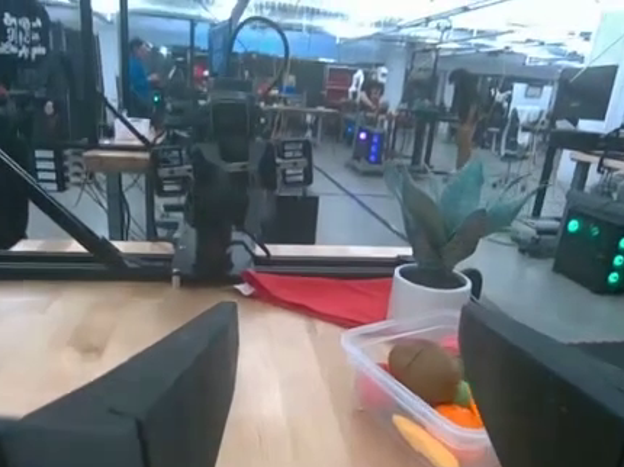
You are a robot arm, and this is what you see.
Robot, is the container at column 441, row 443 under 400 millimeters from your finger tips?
Yes.
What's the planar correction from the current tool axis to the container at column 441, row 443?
Right by 98 millimeters, down by 206 millimeters.
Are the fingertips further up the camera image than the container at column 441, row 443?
Yes.
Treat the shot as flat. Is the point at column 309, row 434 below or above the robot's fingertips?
Below.
